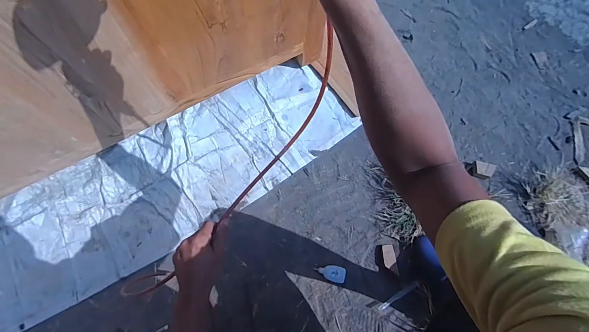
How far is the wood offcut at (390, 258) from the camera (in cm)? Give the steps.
Opposite edges: (390, 244), (396, 275)
Physical span ≈ 9.2 cm
Span in pixels = √((396 - 390)² + (275 - 244)²) = 32 px
Focal length ≈ 300 px
Depth = focal length · physical span / span in pixels = 300 · 9.2 / 32 = 86.2 cm
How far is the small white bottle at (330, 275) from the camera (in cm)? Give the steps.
Opposite edges: (314, 269), (345, 277)
Physical span ≈ 9.3 cm
Span in pixels = √((345 - 314)² + (277 - 269)²) = 32 px
Depth = focal length · physical span / span in pixels = 300 · 9.3 / 32 = 87.2 cm
